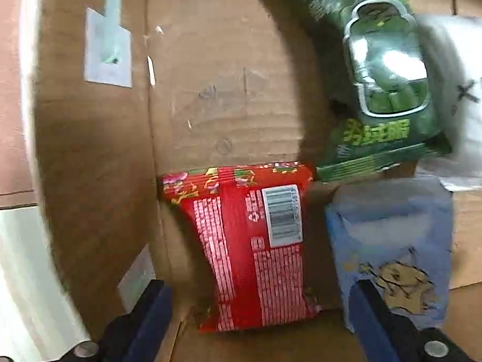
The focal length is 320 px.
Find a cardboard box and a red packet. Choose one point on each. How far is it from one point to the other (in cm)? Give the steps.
Cardboard box: pixel (87, 136), depth ≈ 10.7 cm
Red packet: pixel (251, 252), depth ≈ 16.0 cm
Offset in the image plane ≈ 7.8 cm
Depth offset = 16.0 - 10.7 = 5.3 cm
Total distance = sqrt(offset in the image plane^2 + depth offset^2) = sqrt(7.8^2 + 5.3^2) = 9.4 cm
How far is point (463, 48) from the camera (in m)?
0.12
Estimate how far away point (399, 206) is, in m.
0.15
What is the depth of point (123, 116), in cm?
13.4
